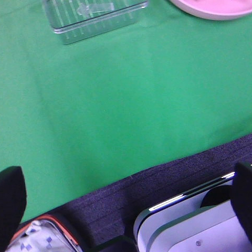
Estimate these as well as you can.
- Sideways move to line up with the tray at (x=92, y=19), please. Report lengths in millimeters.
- Measured left/right from the fingertips, the tray at (x=92, y=19) sits 43 millimeters left.
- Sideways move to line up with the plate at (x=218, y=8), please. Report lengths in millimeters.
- Measured left/right from the fingertips, the plate at (x=218, y=8) sits 140 millimeters right.
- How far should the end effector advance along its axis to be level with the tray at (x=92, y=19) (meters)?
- Depth-wise, along the approach, the tray at (x=92, y=19) lies in front of the fingers by 0.260 meters.
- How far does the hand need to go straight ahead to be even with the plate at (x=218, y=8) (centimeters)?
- In the gripper's forward direction, the gap from the tips to the plate at (x=218, y=8) measures 32.1 centimeters.
